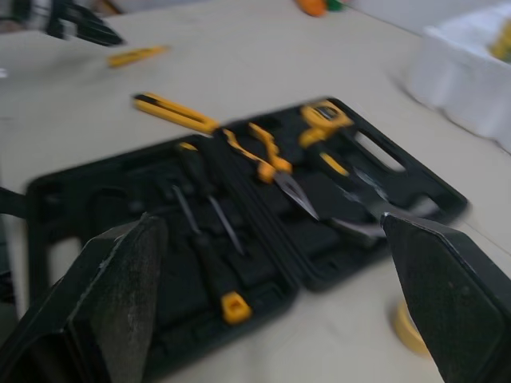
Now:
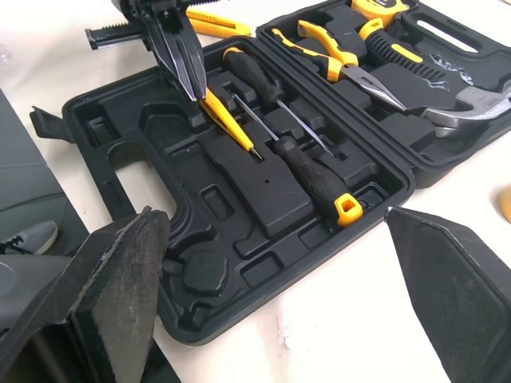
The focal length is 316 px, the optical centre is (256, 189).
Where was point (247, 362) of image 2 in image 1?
out of view
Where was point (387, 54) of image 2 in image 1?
[318, 163]
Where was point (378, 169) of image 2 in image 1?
[275, 272]
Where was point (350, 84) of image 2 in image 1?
[276, 189]
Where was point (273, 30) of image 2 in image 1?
[223, 131]
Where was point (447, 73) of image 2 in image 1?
[365, 186]
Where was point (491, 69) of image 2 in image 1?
[407, 186]
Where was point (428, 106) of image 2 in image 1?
[335, 217]
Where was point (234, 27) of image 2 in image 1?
[202, 121]
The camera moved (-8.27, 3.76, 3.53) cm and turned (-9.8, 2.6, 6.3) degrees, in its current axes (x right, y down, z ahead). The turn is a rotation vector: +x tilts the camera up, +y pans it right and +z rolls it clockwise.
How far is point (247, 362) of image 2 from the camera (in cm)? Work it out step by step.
In image 1: out of view, so can't triangulate
Depth ~ 18.6 cm
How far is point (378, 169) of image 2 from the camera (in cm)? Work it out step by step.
In image 1: (275, 272)
Lens distortion: small
Corrected for the turn = (275, 272) rotated by (9.8, -2.6, -6.3) degrees = (266, 214)
Shift in x = 266 - 378 = -112 px
Pixels from centre = 266 - 256 = 10 px
Depth = (focal length * move right - pixels from centre * move ahead) / shift = (316 * (-8.27) - 10 * 3.53) / (-112) = (-2613.32 - 35.3) / (-112) = -2648.62 / (-112) = 23.6 cm
